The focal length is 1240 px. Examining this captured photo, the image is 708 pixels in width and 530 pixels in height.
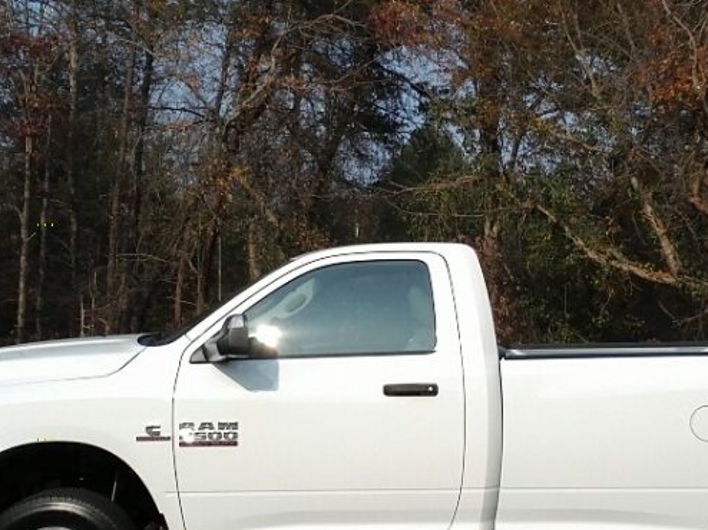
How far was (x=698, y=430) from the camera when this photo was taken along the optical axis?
5.65 m

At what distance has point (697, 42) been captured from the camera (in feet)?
60.9

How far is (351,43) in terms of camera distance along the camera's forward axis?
25.5m

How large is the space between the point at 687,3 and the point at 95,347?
47.6 feet

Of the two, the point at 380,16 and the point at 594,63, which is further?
the point at 380,16

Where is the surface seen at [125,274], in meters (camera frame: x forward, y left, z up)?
(24.29, 4.38, -0.17)

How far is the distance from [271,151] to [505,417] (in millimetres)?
16647

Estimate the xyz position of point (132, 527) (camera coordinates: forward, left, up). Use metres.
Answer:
(5.85, 1.02, -1.21)

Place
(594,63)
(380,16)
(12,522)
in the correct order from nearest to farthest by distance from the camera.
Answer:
(12,522) < (594,63) < (380,16)

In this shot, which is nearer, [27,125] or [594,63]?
[594,63]

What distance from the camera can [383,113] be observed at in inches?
1018

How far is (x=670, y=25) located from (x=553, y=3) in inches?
106

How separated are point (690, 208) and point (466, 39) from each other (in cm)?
547

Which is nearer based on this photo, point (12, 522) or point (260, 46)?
point (12, 522)

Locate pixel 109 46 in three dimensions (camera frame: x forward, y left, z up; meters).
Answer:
(27.28, 5.28, 4.74)

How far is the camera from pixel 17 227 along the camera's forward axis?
114 feet

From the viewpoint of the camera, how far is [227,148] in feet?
69.4

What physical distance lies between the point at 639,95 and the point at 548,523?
47.3ft

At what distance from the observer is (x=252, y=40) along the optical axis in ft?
79.0

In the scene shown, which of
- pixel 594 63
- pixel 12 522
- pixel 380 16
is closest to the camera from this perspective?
pixel 12 522

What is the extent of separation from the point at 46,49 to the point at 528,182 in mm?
11457

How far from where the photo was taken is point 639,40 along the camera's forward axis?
64.2ft

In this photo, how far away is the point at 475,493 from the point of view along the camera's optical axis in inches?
225
